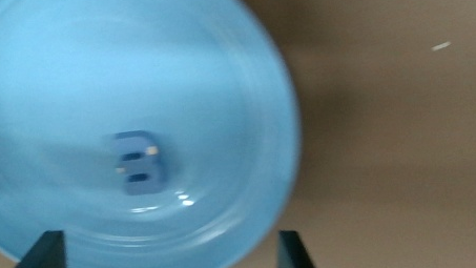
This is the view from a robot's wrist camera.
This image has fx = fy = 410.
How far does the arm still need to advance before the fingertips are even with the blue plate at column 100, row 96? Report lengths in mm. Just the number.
57
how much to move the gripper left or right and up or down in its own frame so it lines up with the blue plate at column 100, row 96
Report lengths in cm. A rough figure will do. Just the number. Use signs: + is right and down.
(-4, -5)
